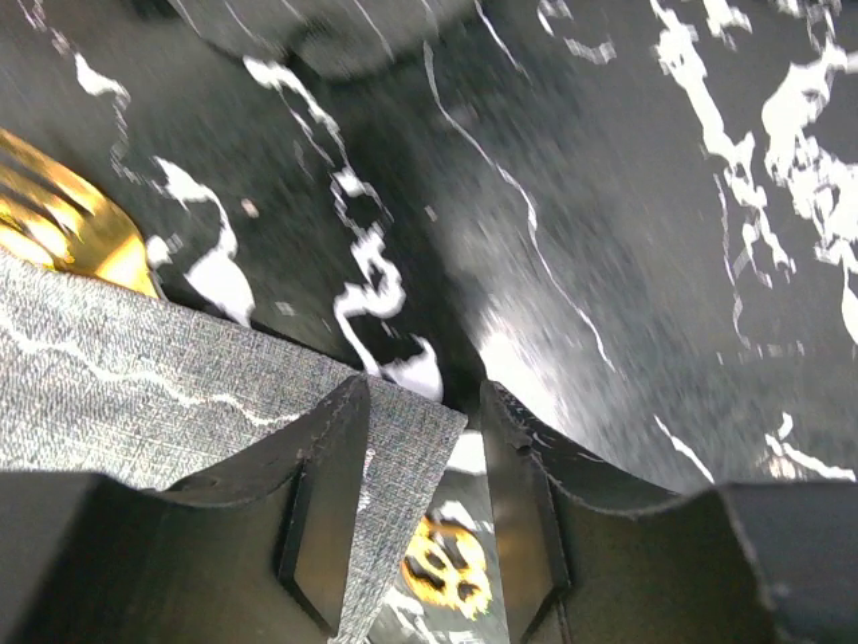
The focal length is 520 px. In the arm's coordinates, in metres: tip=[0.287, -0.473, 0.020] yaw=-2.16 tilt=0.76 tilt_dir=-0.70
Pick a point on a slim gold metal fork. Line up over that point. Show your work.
Slim gold metal fork: pixel (60, 224)
Where the gripper would land: (423, 393)
Error right in the picture ≈ -0.098 m
Error up in the picture ≈ 0.046 m
Picture right, in the arm's axes = (cos(yaw), sin(yaw)) = (cos(-2.16), sin(-2.16)) = (-0.556, -0.831)
Picture up, in the arm's axes = (-sin(yaw), cos(yaw)) = (0.831, -0.556)
Move = error right × picture right + error up × picture up = -0.098 × (-0.556, -0.831) + 0.046 × (0.831, -0.556) = (0.093, 0.056) m
New position = tip + move = (0.287, -0.473) + (0.093, 0.056) = (0.380, -0.417) m
Length of the move = √(0.093² + 0.056²) = 0.109 m
Lined up before the move (within 0.02 m)? 0.109 ≥ 0.02, so no
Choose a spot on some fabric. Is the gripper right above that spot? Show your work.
Fabric: pixel (141, 389)
Where the gripper would land: (423, 393)
Error right in the picture ≈ -0.080 m
Error up in the picture ≈ 0.001 m
Picture right, in the arm's axes = (cos(yaw), sin(yaw)) = (cos(-2.16), sin(-2.16)) = (-0.556, -0.831)
Picture up, in the arm's axes = (-sin(yaw), cos(yaw)) = (0.831, -0.556)
Move = error right × picture right + error up × picture up = -0.080 × (-0.556, -0.831) + 0.001 × (0.831, -0.556) = (0.045, 0.066) m
New position = tip + move = (0.287, -0.473) + (0.045, 0.066) = (0.332, -0.407) m
Length of the move = √(0.045² + 0.066²) = 0.080 m
Lined up (within 0.02 m)? 0.080 ≥ 0.02, so no
